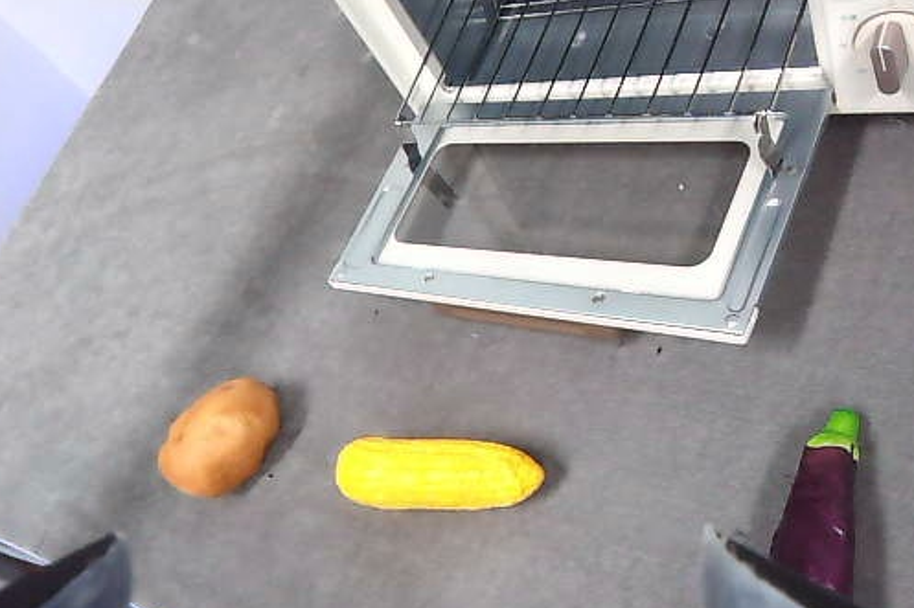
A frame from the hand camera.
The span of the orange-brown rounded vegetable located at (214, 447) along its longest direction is 0.090 m.
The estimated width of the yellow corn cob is 0.039 m.
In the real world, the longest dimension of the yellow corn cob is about 0.127 m.
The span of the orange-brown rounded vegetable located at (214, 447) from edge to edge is 0.063 m.
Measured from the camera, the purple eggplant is 0.366 m away.
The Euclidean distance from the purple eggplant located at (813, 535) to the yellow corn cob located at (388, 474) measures 0.227 m.
